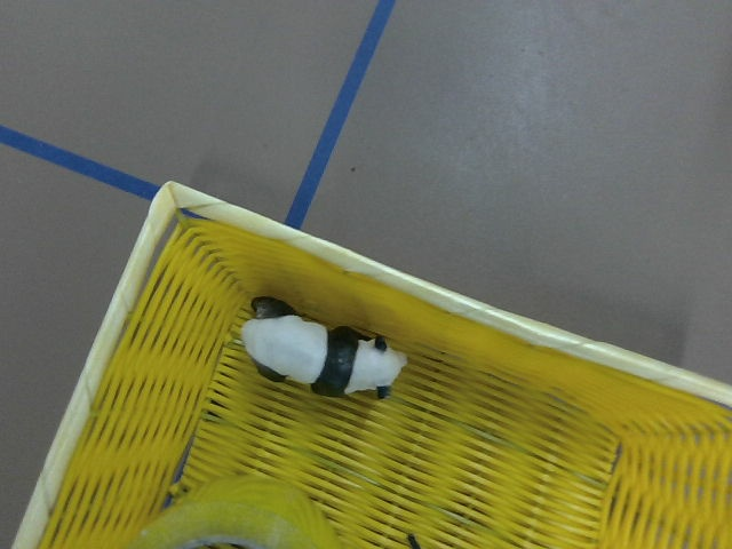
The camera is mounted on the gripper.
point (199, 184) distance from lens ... 30.2 cm.
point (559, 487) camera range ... 27.6 cm.
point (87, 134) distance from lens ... 30.6 cm.
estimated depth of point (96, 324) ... 29.2 cm.
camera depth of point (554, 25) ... 31.5 cm.
